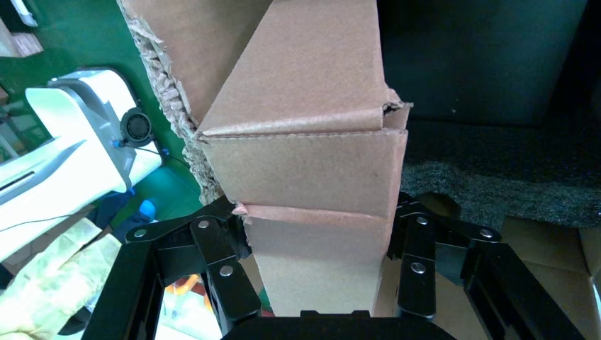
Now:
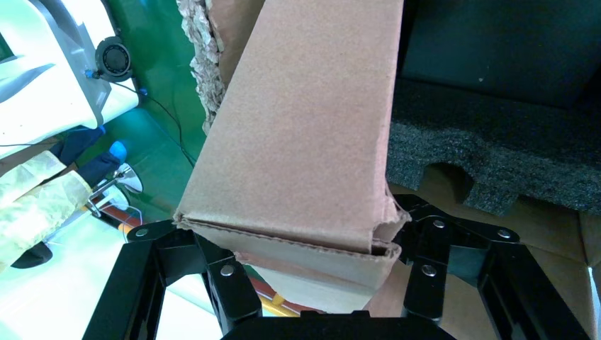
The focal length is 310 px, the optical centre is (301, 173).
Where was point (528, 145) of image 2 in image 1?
[501, 169]
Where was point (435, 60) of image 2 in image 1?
[409, 100]
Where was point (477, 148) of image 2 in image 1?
[456, 177]
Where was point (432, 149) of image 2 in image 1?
[416, 182]
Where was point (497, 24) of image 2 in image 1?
[455, 64]
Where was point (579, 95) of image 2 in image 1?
[546, 114]
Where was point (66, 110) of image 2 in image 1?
[98, 179]
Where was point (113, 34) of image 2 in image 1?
[134, 105]
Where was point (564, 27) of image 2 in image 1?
[513, 60]
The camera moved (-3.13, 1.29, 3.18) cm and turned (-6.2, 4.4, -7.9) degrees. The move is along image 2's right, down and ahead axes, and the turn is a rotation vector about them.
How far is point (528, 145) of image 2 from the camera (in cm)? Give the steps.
Match in image 1: (501, 169)
Lens distortion: small
With the camera's turn undone = (501, 169) rotated by (6.2, -4.4, 7.9) degrees = (470, 161)
Shift in x = 470 - 528 = -58 px
Pixels from centre = 470 - 301 = 169 px
Depth = (focal length * move right - pixels from centre * move ahead) / shift = (310 * (-3.13) - 169 * 3.18) / (-58) = (-970.3 - 537.42) / (-58) = -1507.72 / (-58) = 26.0 cm
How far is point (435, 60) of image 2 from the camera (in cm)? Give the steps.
Match in image 1: (409, 100)
Lens distortion: small
With the camera's turn undone = (409, 100) rotated by (6.2, -4.4, 7.9) degrees = (397, 80)
Shift in x = 397 - 435 = -38 px
Pixels from centre = 397 - 301 = 96 px
Depth = (focal length * move right - pixels from centre * move ahead) / shift = (310 * (-3.13) - 96 * 3.18) / (-38) = (-970.3 - 305.28) / (-38) = -1275.58 / (-38) = 33.6 cm
